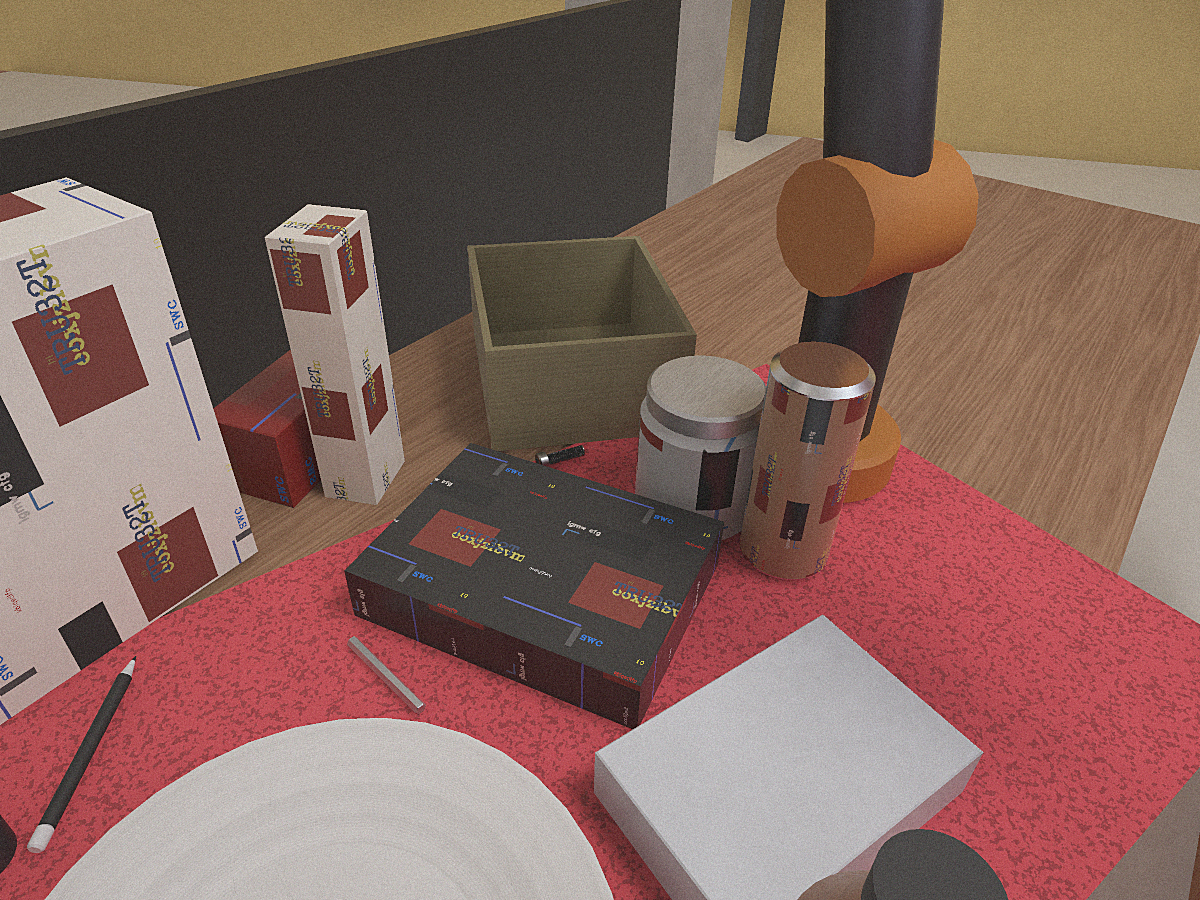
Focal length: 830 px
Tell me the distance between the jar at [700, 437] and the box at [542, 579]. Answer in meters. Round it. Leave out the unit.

0.12

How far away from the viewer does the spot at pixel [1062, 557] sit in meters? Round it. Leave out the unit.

0.51

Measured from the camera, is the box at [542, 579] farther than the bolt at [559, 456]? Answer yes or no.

No.

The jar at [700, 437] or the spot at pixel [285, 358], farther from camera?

spot at pixel [285, 358]

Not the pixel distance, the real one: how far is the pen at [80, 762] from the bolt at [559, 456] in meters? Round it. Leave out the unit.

0.31

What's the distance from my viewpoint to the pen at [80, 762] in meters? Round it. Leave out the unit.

0.38

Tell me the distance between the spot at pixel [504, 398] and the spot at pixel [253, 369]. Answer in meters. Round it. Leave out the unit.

0.42

